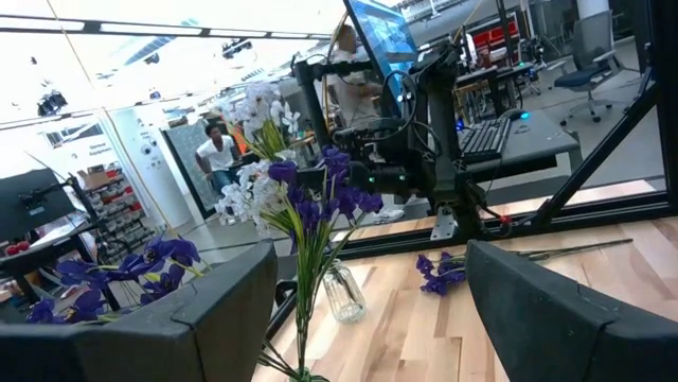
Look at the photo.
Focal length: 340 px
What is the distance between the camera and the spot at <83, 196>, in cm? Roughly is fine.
Depth: 266 centimeters.
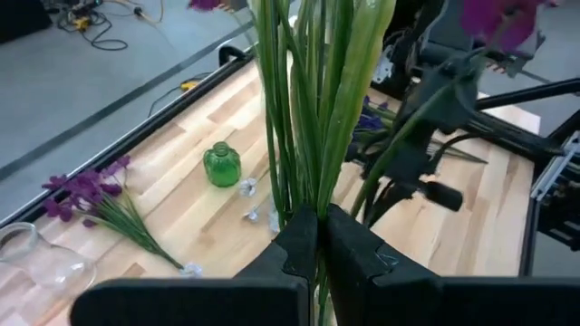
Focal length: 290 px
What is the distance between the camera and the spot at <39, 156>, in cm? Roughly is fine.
Depth: 159 centimeters.
